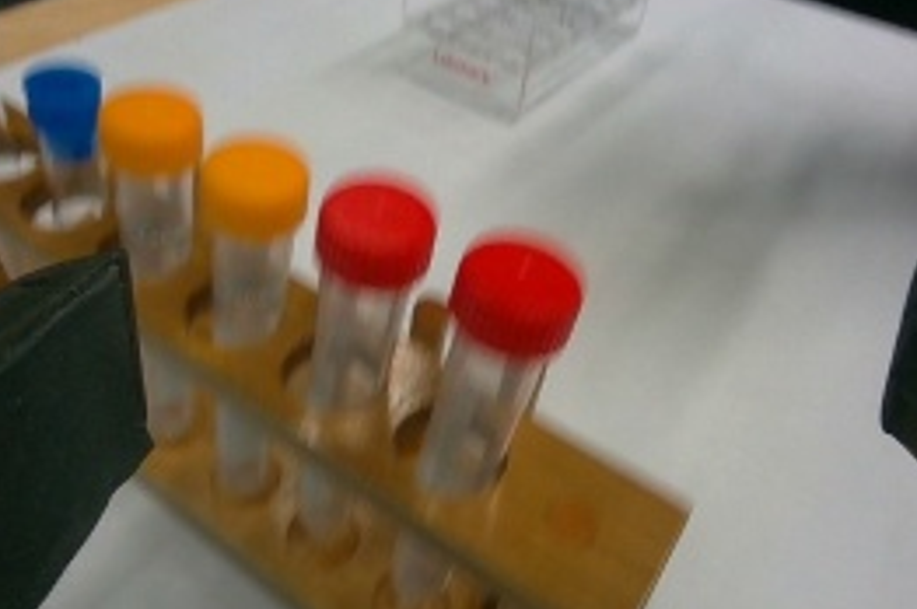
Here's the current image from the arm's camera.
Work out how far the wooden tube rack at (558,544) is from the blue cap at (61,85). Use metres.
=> 0.144 m.
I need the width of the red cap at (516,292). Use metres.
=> 0.019 m.
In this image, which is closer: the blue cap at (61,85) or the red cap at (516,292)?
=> The red cap.
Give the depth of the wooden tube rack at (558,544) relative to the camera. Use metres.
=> 0.138 m.
